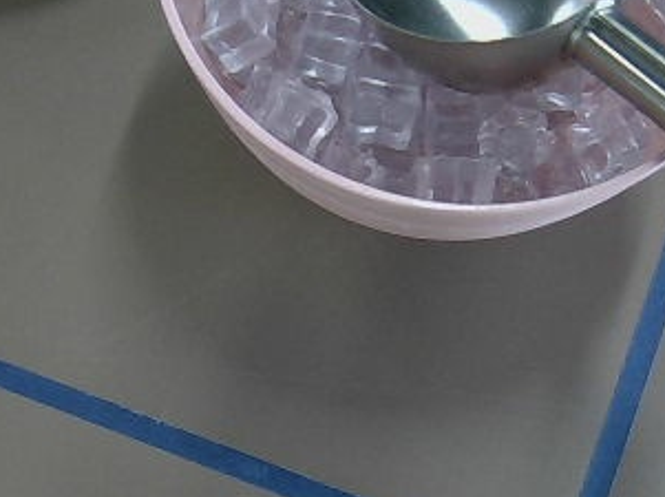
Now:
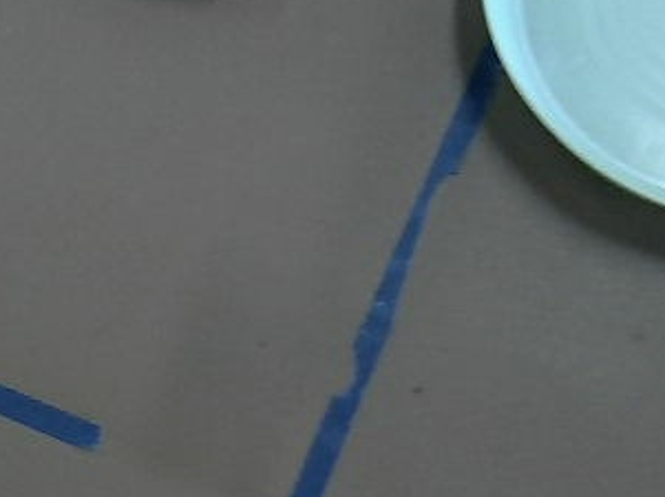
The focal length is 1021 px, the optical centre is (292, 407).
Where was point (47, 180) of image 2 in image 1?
out of view
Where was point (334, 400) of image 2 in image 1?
out of view
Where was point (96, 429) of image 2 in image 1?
out of view
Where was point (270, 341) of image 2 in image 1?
out of view
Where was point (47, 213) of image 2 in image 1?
out of view
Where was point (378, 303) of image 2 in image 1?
out of view
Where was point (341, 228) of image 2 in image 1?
out of view
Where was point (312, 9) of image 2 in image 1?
out of view
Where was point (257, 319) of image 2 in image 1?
out of view
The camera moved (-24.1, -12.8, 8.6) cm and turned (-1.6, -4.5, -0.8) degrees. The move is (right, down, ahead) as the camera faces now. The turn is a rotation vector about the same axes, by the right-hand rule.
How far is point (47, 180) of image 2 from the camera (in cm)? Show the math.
Same point in image 1: out of view, so can't triangulate
Depth by eye ≈ 36.2 cm
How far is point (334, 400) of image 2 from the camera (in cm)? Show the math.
Same point in image 1: out of view, so can't triangulate
Depth by eye ≈ 33.8 cm
